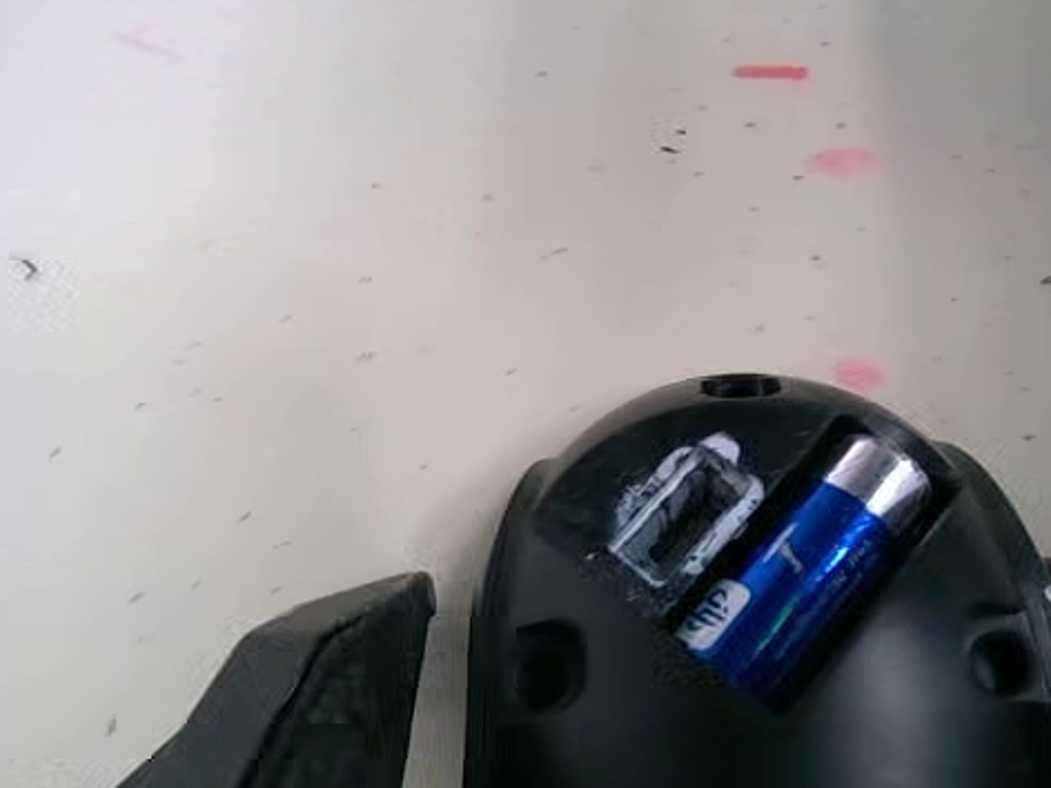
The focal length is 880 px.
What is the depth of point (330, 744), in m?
0.071
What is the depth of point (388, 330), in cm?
12.0
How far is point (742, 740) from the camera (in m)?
0.078
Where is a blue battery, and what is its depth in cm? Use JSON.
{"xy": [762, 619], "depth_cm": 8.4}
